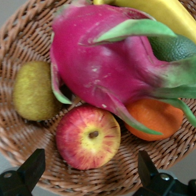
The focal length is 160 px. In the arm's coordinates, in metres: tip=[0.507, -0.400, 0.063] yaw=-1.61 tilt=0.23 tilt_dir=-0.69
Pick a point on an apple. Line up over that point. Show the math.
Apple: at (88, 137)
Where the gripper would land: (91, 159)
Offset right in the picture ≈ -0.004 m
Offset up in the picture ≈ 0.024 m
Picture right, in the arm's axes = (cos(yaw), sin(yaw)) = (cos(-1.61), sin(-1.61)) = (-0.039, -0.999)
Picture up, in the arm's axes = (-sin(yaw), cos(yaw)) = (0.999, -0.039)
Move = offset right × picture right + offset up × picture up = -0.004 × (-0.039, -0.999) + 0.024 × (0.999, -0.039) = (0.024, 0.003) m
Target = tip + move = (0.507, -0.400) + (0.024, 0.003) = (0.531, -0.397) m
Length of the move = √(0.024² + 0.003²) = 0.024 m
Lined up to begin with (within 0.02 m)? 0.024 ≥ 0.02, so no
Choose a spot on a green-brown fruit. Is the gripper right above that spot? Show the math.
Green-brown fruit: at (34, 90)
Where the gripper would land: (91, 159)
Offset right in the picture ≈ -0.058 m
Offset up in the picture ≈ 0.073 m
Picture right, in the arm's axes = (cos(yaw), sin(yaw)) = (cos(-1.61), sin(-1.61)) = (-0.039, -0.999)
Picture up, in the arm's axes = (-sin(yaw), cos(yaw)) = (0.999, -0.039)
Move = offset right × picture right + offset up × picture up = -0.058 × (-0.039, -0.999) + 0.073 × (0.999, -0.039) = (0.075, 0.055) m
Target = tip + move = (0.507, -0.400) + (0.075, 0.055) = (0.582, -0.345) m
Length of the move = √(0.075² + 0.055²) = 0.093 m
Lined up (within 0.02 m)? 0.093 ≥ 0.02, so no
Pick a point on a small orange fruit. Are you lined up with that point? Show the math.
Small orange fruit: at (156, 118)
Where the gripper would land: (91, 159)
Offset right in the picture ≈ 0.068 m
Offset up in the picture ≈ 0.042 m
Picture right, in the arm's axes = (cos(yaw), sin(yaw)) = (cos(-1.61), sin(-1.61)) = (-0.039, -0.999)
Picture up, in the arm's axes = (-sin(yaw), cos(yaw)) = (0.999, -0.039)
Move = offset right × picture right + offset up × picture up = 0.068 × (-0.039, -0.999) + 0.042 × (0.999, -0.039) = (0.039, -0.070) m
Target = tip + move = (0.507, -0.400) + (0.039, -0.070) = (0.546, -0.470) m
Length of the move = √(0.039² + (-0.070)²) = 0.080 m
Lined up (within 0.02 m)? 0.080 ≥ 0.02, so no
